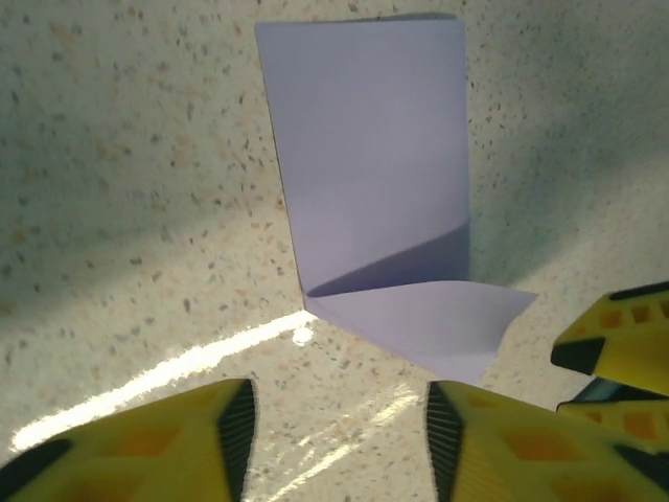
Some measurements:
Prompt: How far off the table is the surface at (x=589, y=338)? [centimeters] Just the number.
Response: 5.8

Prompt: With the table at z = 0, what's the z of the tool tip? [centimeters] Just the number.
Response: 6.5

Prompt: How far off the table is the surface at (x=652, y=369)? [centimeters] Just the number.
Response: 7.7

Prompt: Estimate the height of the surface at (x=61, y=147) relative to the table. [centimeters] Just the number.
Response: 0.0

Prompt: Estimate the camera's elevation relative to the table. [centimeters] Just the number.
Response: 13.3

